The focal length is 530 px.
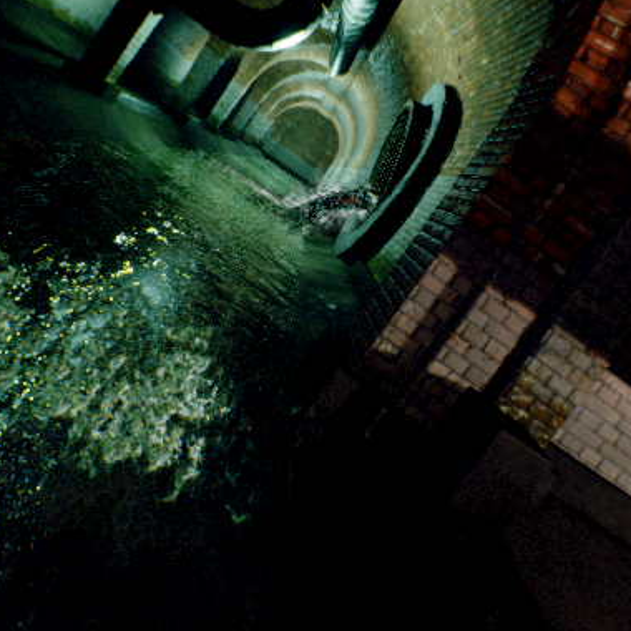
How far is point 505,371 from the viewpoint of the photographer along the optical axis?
3.09 meters

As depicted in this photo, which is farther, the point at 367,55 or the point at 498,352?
the point at 367,55

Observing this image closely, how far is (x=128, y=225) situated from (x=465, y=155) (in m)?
3.98

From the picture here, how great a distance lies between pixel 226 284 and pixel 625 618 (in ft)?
12.8

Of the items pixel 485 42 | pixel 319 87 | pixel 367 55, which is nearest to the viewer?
pixel 485 42

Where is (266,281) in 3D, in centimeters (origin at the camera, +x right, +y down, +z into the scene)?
(-52, -40, 580)

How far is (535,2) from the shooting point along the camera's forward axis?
491 cm

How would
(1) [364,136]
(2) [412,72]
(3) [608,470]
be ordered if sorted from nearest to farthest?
(3) [608,470] → (2) [412,72] → (1) [364,136]

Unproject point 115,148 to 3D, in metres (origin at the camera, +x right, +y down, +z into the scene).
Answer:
(-2.53, -2.15, 6.68)

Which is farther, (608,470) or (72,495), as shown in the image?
(608,470)

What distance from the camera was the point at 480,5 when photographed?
246 inches

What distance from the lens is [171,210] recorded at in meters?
6.55

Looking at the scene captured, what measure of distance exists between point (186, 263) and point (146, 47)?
2001 centimetres

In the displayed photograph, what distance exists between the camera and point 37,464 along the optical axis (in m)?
2.10

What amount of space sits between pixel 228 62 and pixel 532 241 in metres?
34.0

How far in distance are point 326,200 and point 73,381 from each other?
19.6 meters

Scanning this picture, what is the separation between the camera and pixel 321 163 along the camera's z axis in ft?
119

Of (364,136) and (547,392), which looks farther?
(364,136)

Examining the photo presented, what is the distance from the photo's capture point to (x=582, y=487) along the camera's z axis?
329 cm

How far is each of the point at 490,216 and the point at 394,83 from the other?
1110 centimetres

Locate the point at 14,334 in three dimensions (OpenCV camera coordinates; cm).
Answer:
(-137, 6, 257)

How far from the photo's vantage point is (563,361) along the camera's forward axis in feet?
9.73

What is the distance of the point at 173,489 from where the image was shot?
7.07 feet
